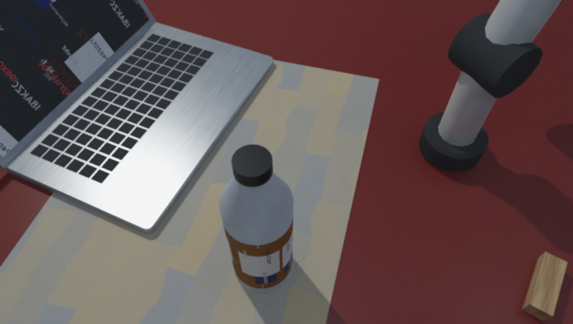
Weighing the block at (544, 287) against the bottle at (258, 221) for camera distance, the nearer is the bottle.
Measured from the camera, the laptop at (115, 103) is 59.6 cm away.
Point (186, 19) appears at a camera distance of 73.3 cm.
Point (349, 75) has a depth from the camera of 64.8 cm.
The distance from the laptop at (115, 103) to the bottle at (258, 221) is 35.6 cm.
